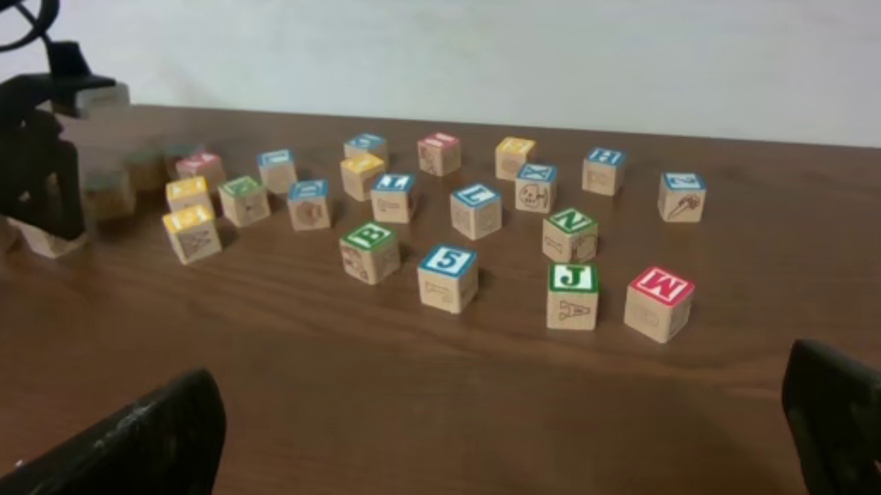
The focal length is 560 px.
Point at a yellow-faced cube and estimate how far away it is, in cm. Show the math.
Location: (190, 222)
Endpoints: (184, 208), (203, 257)
Apparent span = sqrt((203 - 184)**2 + (257 - 208)**2) = 53 px
Actual span ~ 4.1 cm
Depth = focal length * actual span / apparent span = 560 * 4.1 / 53 = 43.3 cm
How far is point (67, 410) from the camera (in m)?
0.305
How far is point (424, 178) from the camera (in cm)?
52.7
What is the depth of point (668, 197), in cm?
44.3
